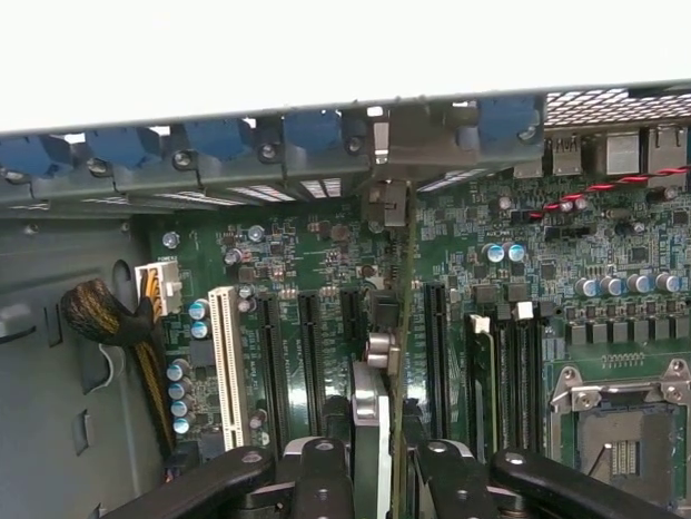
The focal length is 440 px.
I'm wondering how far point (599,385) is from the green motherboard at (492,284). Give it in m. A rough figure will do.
approx. 0.08 m

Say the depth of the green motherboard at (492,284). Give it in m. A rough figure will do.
approx. 0.22 m

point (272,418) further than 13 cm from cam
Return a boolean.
true

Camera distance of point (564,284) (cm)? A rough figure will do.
approx. 22 cm

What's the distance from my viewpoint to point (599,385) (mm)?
approx. 221 mm

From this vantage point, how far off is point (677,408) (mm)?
approx. 219 mm

